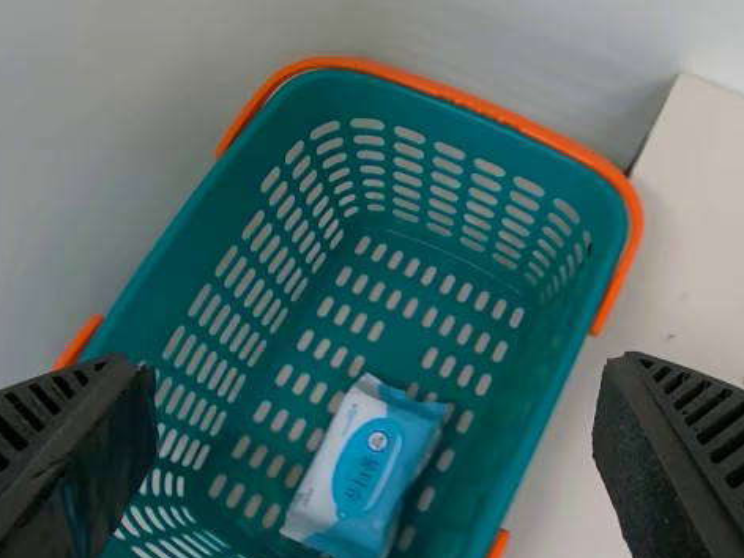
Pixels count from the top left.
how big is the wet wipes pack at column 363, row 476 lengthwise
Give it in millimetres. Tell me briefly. Estimated 144mm.
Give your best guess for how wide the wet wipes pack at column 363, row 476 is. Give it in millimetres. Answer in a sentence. My estimate is 75mm.
